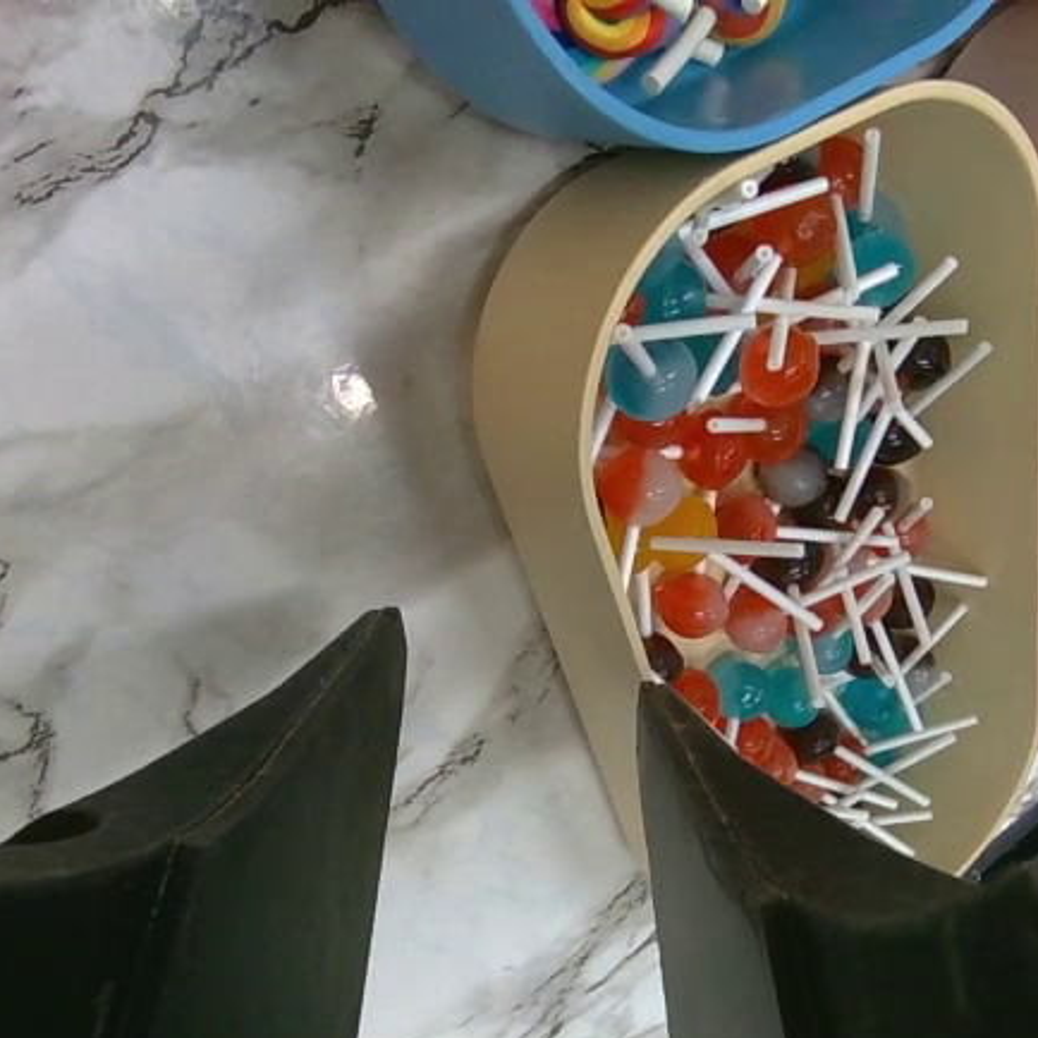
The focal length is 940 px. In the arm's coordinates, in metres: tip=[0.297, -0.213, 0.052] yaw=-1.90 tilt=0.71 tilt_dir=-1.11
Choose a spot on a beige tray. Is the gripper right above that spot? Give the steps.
Beige tray: pixel (551, 314)
Spot straight below the gripper: (423, 620)
Error right in the picture ≈ 0.008 m
Error up in the picture ≈ 0.059 m
Picture right, in the arm's axes = (cos(yaw), sin(yaw)) = (cos(-1.90), sin(-1.90)) = (-0.323, -0.946)
Picture up, in the arm's axes = (-sin(yaw), cos(yaw)) = (0.946, -0.323)
Move = error right · picture right + error up · picture up = 0.008 · (-0.323, -0.946) + 0.059 · (0.946, -0.323) = (0.053, -0.027) m
Target = tip + move = (0.297, -0.213) + (0.053, -0.027) = (0.350, -0.240) m
Length of the move = √(0.053² + (-0.027)²) = 0.059 m
Lined up (within 0.02 m)? 0.059 ≥ 0.02, so no
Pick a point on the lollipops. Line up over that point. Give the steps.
Lollipops: pixel (800, 477)
Spot straight below the gripper: (423, 620)
Error right in the picture ≈ 0.075 m
Error up in the picture ≈ 0.022 m
Picture right, in the arm's axes = (cos(yaw), sin(yaw)) = (cos(-1.90), sin(-1.90)) = (-0.323, -0.946)
Picture up, in the arm's axes = (-sin(yaw), cos(yaw)) = (0.946, -0.323)
Move = error right · picture right + error up · picture up = 0.075 · (-0.323, -0.946) + 0.022 · (0.946, -0.323) = (-0.003, -0.078) m
Target = tip + move = (0.297, -0.213) + (-0.003, -0.078) = (0.294, -0.291) m
Length of the move = √((-0.003)² + (-0.078)²) = 0.078 m
Already lined up (within 0.02 m)? 0.078 ≥ 0.02, so no
